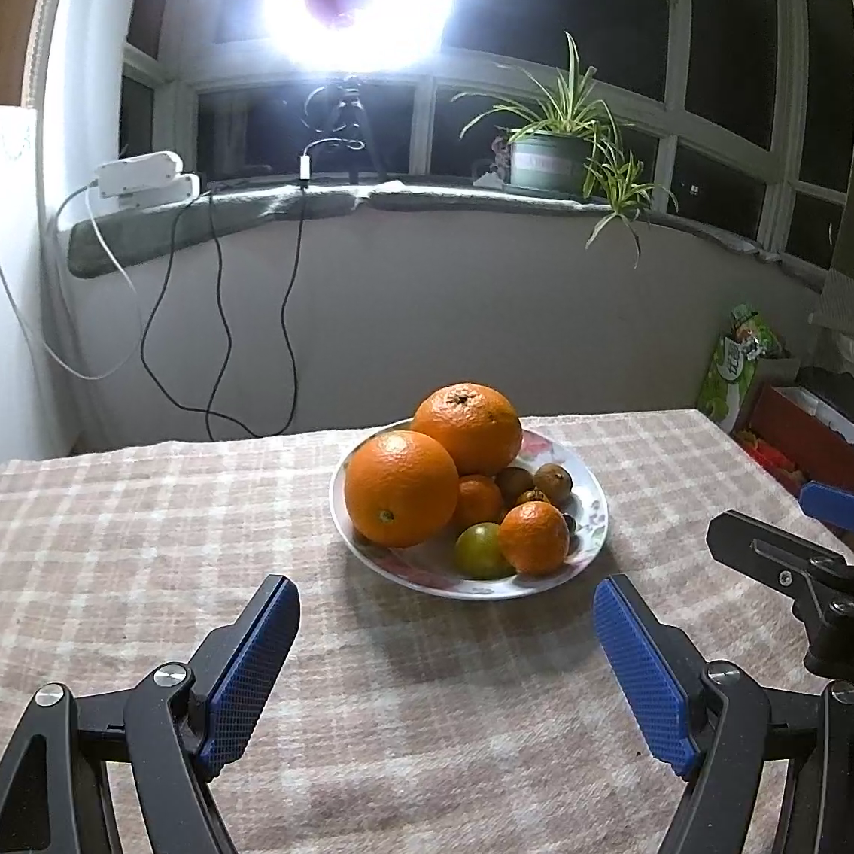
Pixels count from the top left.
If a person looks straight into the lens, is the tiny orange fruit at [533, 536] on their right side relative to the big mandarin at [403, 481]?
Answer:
no
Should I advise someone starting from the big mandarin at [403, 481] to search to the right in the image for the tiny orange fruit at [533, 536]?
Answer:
yes
